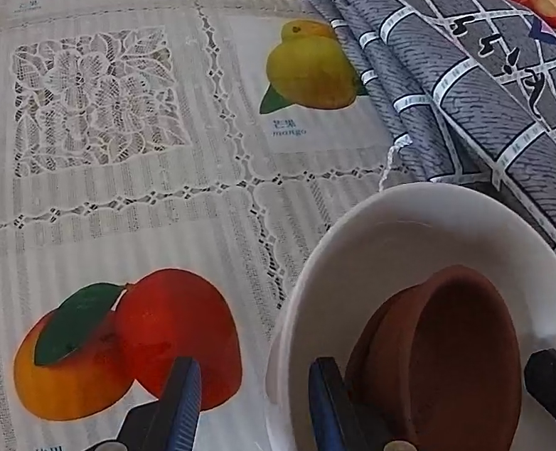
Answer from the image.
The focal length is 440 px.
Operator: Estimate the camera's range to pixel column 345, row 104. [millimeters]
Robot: 227
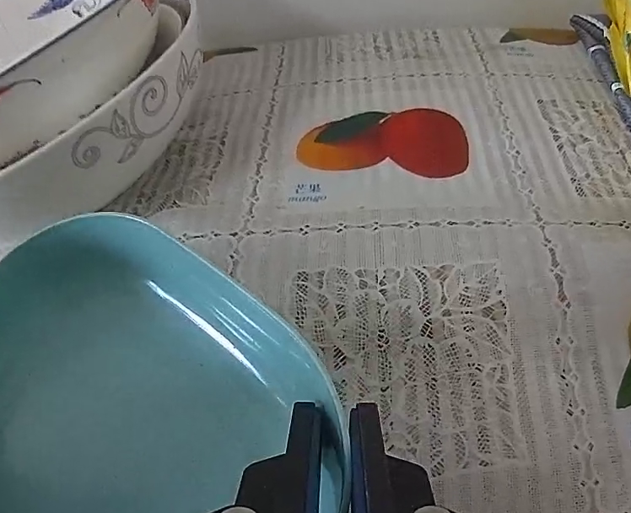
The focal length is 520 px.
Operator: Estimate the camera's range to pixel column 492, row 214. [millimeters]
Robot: 214
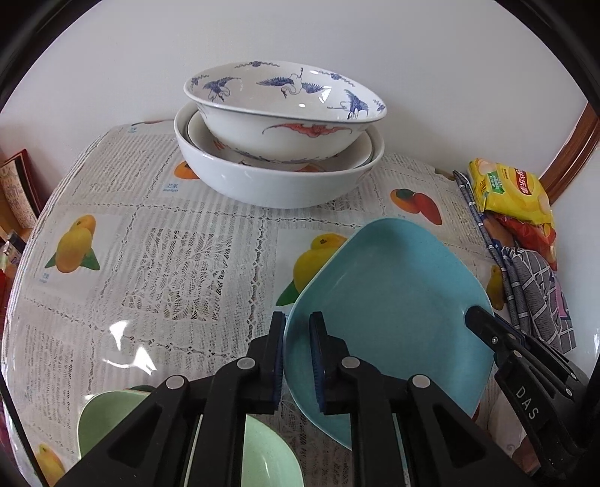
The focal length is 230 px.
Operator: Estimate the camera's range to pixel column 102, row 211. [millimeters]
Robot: 170
